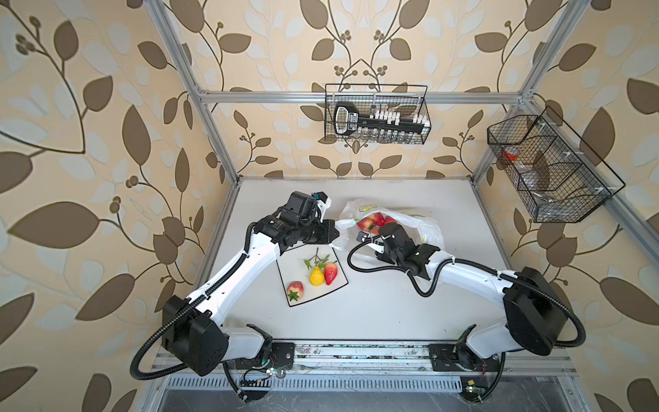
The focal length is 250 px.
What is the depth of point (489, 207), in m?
1.174
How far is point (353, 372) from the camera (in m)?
0.730
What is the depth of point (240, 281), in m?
0.460
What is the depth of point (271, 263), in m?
0.534
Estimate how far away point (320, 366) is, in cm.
74.2
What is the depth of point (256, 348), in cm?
62.6
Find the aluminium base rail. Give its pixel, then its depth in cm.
(316, 366), 74.0 cm
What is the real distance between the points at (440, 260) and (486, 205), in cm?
76.5
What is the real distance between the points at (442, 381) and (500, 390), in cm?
15.2
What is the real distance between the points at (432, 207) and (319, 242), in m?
0.642
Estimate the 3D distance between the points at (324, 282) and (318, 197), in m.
0.329
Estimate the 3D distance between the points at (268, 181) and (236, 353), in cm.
81.6
